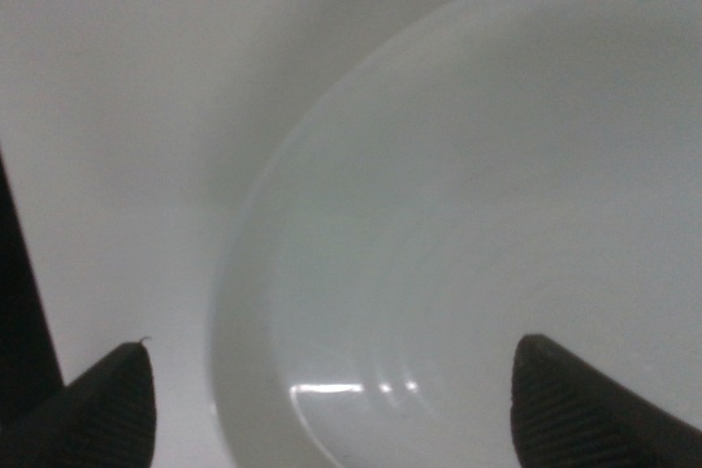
(1) need to line up on the white bowl seen at (488, 206), how much each way
Solution: 0.039 meters to the right and 0.026 meters up
(2) how far do I still have to push forward to be even with the white bowl seen at (488, 206)
Solution: 0.038 meters
